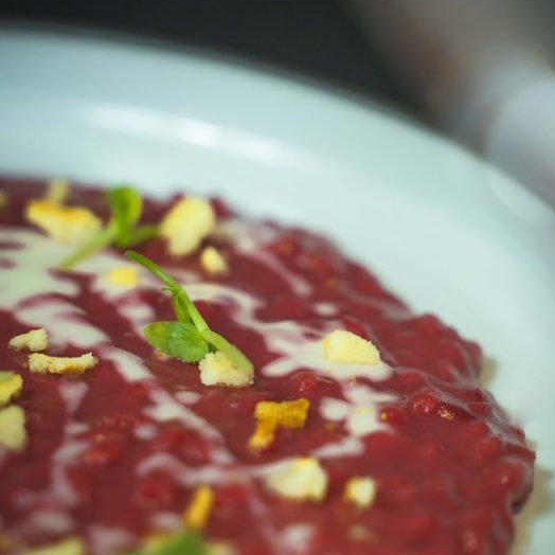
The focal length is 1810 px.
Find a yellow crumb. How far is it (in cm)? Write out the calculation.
Position in the image: (63, 221)
Endpoints: (25, 209), (96, 231)
Size in pixels = sqrt((96 - 25)**2 + (231 - 209)**2) = 74 px
Real size ~ 1.2 cm
Depth = focal length * real size / size in pixels = 1810 * 1.2 / 74 = 29.4 cm
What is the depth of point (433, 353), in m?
0.279
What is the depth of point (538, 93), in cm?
35.5
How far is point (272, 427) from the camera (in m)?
0.251
